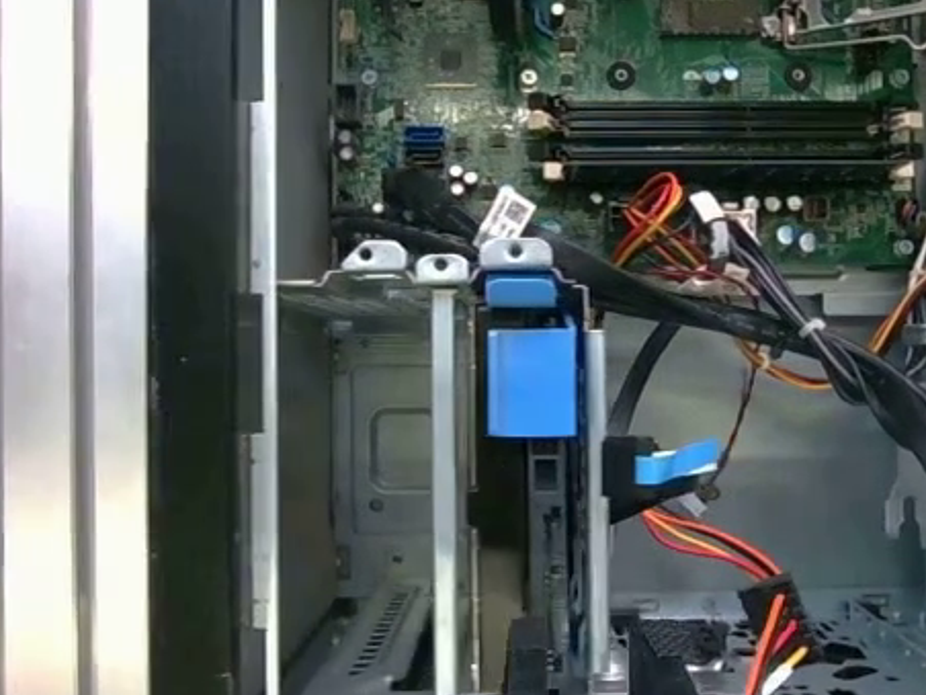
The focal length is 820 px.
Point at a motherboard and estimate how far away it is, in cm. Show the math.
Pixel: (556, 9)
Opposite edges: (339, 58), (912, 58)
Size in pixels = 912 - 339 = 573 px
Physical size ~ 24.0 cm
Distance from the camera = focal length * physical size / size in pixels = 820 * 24.0 / 573 = 34.3 cm
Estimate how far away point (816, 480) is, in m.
0.35
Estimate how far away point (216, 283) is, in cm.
17.8
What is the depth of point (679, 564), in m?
0.35
